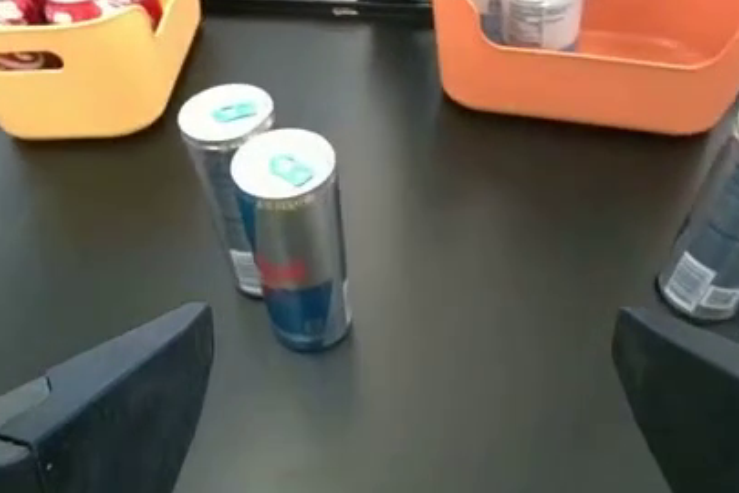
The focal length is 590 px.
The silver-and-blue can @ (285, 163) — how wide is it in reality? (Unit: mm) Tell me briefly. Somewhere near 47 mm.
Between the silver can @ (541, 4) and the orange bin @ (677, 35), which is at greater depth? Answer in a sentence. The more distant is the orange bin.
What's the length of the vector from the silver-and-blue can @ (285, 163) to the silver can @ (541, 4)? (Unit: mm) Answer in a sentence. It's about 279 mm.
